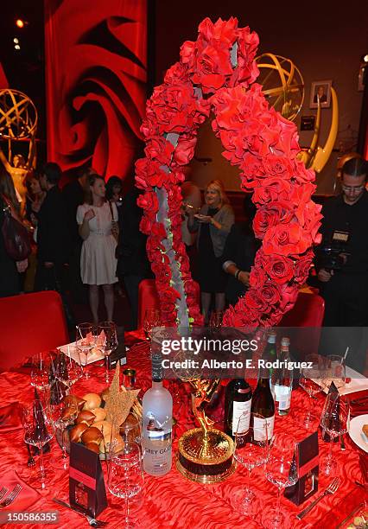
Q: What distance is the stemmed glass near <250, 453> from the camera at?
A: It's about 1.74 m away.
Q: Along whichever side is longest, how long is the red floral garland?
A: Roughly 0.84 m at its longest.
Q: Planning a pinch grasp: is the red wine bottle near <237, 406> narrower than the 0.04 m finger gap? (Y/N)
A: N.
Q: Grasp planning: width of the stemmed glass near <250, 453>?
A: It's about 0.08 m across.
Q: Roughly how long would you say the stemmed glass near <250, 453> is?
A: About 0.26 m.
